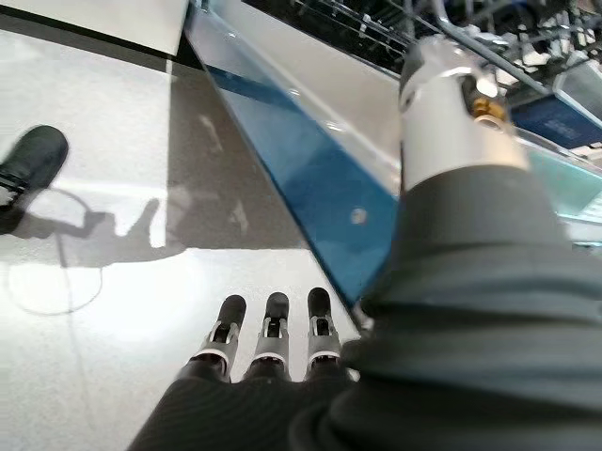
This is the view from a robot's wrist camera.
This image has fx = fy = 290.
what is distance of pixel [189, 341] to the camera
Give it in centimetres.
It's about 51 cm away.

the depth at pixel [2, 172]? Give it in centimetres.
Approximately 39 cm.

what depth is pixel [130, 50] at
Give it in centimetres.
47 cm from the camera.

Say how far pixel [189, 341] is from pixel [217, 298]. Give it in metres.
It's about 0.09 m.

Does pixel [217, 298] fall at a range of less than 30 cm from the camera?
No

